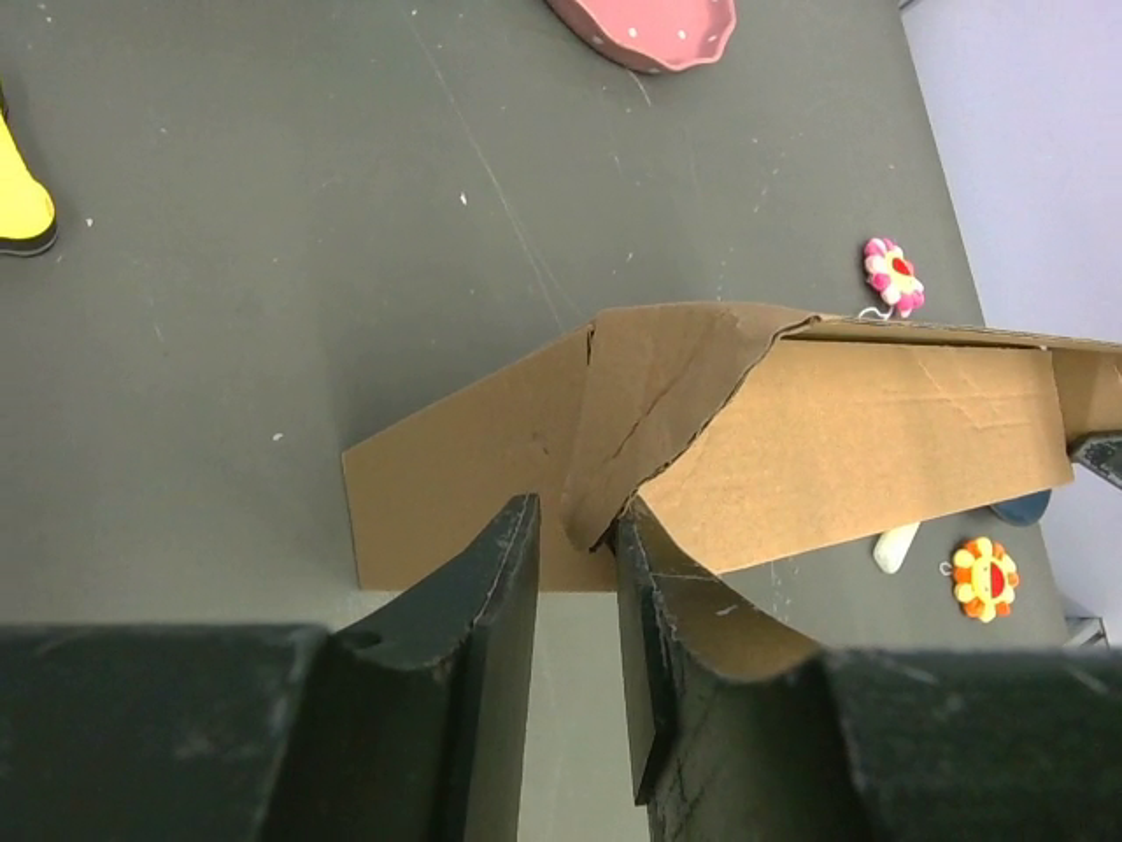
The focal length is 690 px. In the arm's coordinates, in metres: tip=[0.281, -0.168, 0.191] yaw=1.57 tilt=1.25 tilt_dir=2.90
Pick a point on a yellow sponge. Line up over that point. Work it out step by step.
Yellow sponge: pixel (28, 232)
Where the gripper would land: (338, 570)
Error right in the image ≈ -0.124 m
Error up in the image ≈ 0.106 m
Image right, in the arm's axes = (cos(yaw), sin(yaw)) = (cos(1.57), sin(1.57)) = (0.001, 1.000)
Image up, in the arm's axes = (-sin(yaw), cos(yaw)) = (-1.000, 0.001)
Move = error right * image right + error up * image up = -0.124 * (0.001, 1.000) + 0.106 * (-1.000, 0.001) = (-0.106, -0.124) m
New position = tip + move = (0.281, -0.168) + (-0.106, -0.124) = (0.175, -0.292) m
Length of the move = sqrt((-0.106)^2 + (-0.124)^2) = 0.163 m
Lined up already (within 0.02 m)? 0.163 >= 0.02, so no
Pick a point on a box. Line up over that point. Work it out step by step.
Box: pixel (774, 430)
Where the gripper would land: (338, 570)
Error right in the image ≈ 0.062 m
Error up in the image ≈ 0.027 m
Image right, in the arm's axes = (cos(yaw), sin(yaw)) = (cos(1.57), sin(1.57)) = (0.001, 1.000)
Image up, in the arm's axes = (-sin(yaw), cos(yaw)) = (-1.000, 0.001)
Move = error right * image right + error up * image up = 0.062 * (0.001, 1.000) + 0.027 * (-1.000, 0.001) = (-0.027, 0.062) m
New position = tip + move = (0.281, -0.168) + (-0.027, 0.062) = (0.254, -0.106) m
Length of the move = sqrt((-0.027)^2 + 0.062^2) = 0.068 m
Lined up already (within 0.02 m)? 0.068 >= 0.02, so no
